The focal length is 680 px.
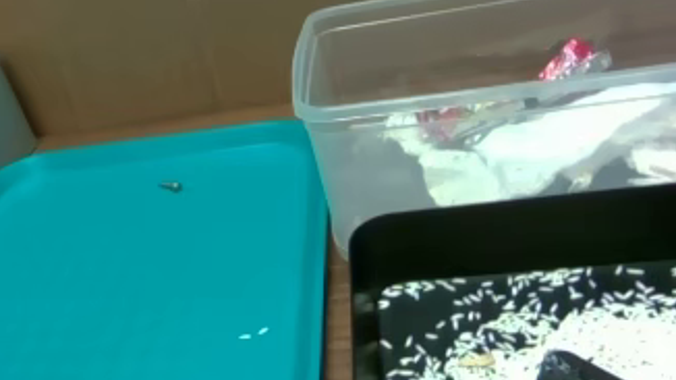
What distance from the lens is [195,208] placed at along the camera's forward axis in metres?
0.49

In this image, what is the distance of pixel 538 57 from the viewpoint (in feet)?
1.71

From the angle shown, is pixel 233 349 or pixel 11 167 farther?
pixel 11 167

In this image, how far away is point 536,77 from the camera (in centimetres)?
53.1

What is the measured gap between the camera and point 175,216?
0.48 m

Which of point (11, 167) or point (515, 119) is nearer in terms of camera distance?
point (515, 119)

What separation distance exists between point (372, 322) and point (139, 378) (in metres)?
0.13

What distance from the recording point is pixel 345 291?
39.1 centimetres

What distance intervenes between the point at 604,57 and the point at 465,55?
0.304ft

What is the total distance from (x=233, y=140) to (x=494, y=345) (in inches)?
11.40

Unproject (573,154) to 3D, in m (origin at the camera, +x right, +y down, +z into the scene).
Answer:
(0.122, -0.020, 0.389)

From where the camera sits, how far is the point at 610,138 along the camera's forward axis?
0.38 meters

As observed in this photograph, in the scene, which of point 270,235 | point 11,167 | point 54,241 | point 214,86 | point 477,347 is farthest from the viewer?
point 214,86

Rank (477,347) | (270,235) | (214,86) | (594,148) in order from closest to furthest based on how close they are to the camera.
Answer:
(477,347), (594,148), (270,235), (214,86)

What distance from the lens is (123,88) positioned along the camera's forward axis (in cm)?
63.7

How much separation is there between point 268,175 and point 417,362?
0.707 feet

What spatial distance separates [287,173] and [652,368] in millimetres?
269

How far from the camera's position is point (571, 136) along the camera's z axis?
38.0 centimetres

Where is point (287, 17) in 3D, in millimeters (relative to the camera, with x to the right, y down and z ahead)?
(-46, -154, 597)

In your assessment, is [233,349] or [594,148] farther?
[594,148]

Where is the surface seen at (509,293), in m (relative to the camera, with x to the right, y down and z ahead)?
(0.085, 0.052, 0.375)

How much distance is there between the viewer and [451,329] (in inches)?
14.11

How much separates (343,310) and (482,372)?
78 millimetres
